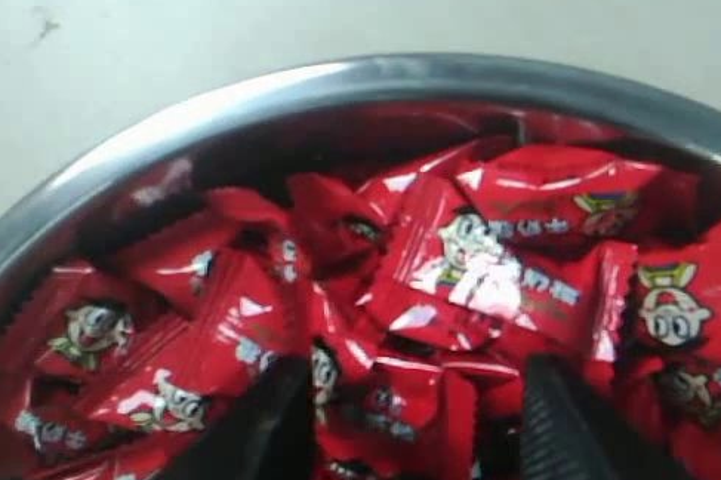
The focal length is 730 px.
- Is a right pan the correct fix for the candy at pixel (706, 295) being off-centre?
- yes
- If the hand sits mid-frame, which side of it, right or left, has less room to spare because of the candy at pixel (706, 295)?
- right
